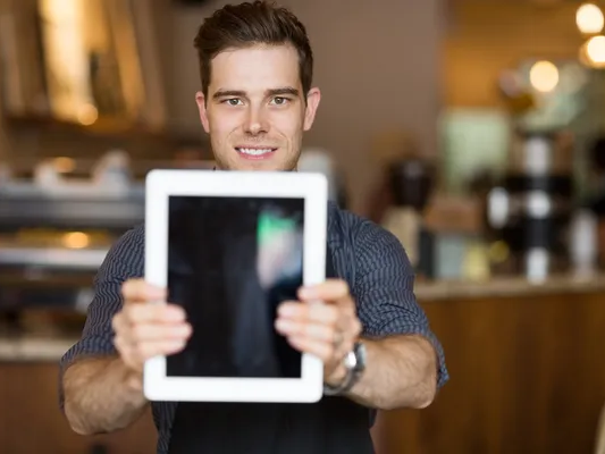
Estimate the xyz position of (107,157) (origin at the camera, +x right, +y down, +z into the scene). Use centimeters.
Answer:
(-61, -22, 370)

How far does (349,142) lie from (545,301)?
355 centimetres

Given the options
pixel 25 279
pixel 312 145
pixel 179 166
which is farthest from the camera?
pixel 312 145

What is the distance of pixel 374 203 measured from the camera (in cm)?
599

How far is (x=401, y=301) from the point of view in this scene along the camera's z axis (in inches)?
60.8

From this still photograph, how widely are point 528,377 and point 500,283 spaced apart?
38 centimetres

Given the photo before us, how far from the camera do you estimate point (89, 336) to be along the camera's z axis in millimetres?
1512

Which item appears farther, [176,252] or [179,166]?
[179,166]

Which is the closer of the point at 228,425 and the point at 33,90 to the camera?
the point at 228,425

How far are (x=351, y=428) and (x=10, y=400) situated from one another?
1.87 m

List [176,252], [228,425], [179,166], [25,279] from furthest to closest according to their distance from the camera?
[179,166] > [25,279] > [228,425] > [176,252]

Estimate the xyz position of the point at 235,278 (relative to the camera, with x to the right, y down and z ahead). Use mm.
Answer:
(-71, 55, 1255)

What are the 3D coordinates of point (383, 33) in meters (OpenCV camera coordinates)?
(0.54, -1.29, 7.83)

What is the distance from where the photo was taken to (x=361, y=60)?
25.6 ft

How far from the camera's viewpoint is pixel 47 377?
327 cm

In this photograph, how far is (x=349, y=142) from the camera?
782 cm

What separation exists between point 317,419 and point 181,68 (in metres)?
6.06

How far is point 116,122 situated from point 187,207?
4.30m

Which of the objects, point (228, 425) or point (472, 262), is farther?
point (472, 262)

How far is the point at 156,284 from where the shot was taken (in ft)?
4.02

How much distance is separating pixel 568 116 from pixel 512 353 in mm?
6319

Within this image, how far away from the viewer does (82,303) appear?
11.0 ft

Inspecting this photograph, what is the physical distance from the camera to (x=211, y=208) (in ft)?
4.10
